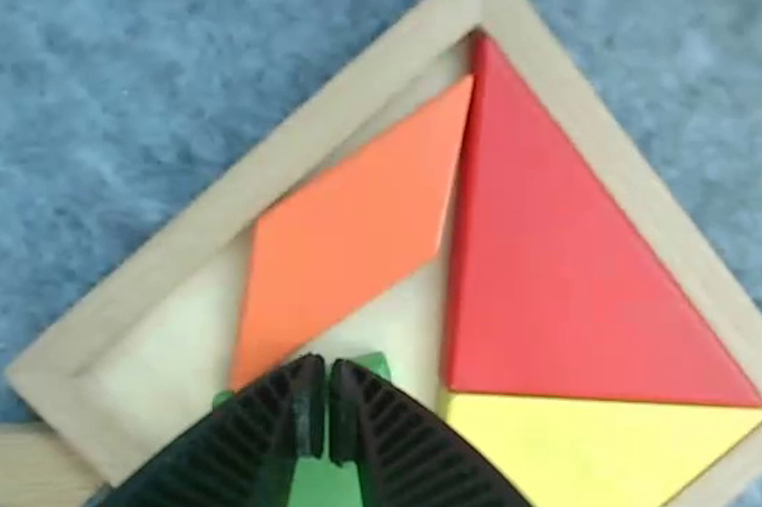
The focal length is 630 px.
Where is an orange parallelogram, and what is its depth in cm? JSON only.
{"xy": [347, 235], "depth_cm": 12.1}
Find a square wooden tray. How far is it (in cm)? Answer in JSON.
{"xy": [264, 185], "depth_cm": 12.0}
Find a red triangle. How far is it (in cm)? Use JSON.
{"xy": [557, 284], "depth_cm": 12.7}
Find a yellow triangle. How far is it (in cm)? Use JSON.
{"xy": [585, 457], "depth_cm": 13.3}
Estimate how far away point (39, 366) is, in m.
0.120
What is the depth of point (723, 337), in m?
0.131
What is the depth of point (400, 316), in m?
0.131
